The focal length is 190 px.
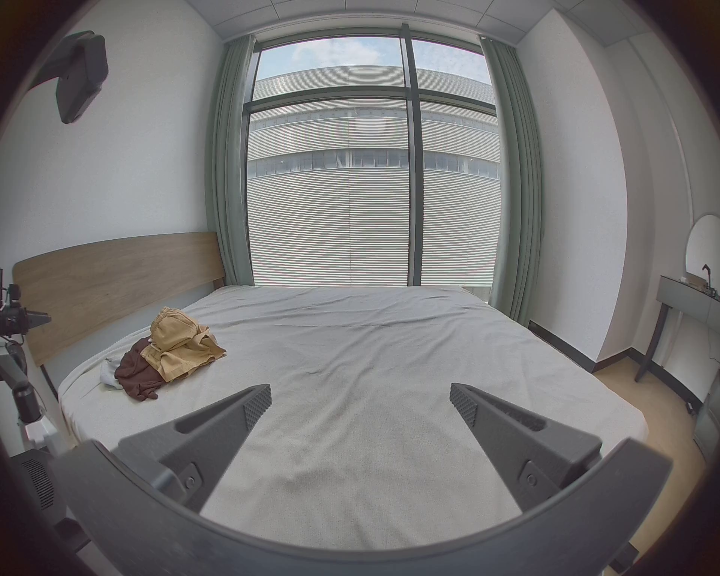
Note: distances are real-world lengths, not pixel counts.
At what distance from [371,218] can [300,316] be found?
3.207 feet

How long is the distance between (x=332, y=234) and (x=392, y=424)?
140.8cm

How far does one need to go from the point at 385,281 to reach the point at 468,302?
27.94 inches

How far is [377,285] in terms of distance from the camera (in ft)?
5.37

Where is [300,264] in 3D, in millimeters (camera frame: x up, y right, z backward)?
(202, -492, -1581)

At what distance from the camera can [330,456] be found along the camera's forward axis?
291 millimetres

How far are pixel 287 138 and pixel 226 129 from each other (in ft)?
1.74

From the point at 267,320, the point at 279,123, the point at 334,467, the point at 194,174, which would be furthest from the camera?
the point at 279,123

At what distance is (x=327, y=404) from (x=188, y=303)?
129.8cm

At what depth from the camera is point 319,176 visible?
141.3 centimetres

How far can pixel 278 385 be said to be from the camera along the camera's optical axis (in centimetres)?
47.8

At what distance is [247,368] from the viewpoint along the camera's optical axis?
21.34 inches

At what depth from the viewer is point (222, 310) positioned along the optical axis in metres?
0.97

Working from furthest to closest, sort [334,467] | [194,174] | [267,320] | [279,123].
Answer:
1. [279,123]
2. [194,174]
3. [267,320]
4. [334,467]

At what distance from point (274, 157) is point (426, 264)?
5.043ft

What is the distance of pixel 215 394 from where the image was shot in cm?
41.7

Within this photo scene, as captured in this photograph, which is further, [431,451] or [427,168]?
[427,168]

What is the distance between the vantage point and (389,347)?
66.1cm

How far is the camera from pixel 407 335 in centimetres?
73.9

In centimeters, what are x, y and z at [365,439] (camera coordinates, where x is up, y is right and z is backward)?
(-30.0, 1.2, -32.8)

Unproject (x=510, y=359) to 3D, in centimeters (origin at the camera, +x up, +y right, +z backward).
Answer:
(-23.5, 50.0, -52.2)

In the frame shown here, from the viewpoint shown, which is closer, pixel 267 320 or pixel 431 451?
pixel 431 451
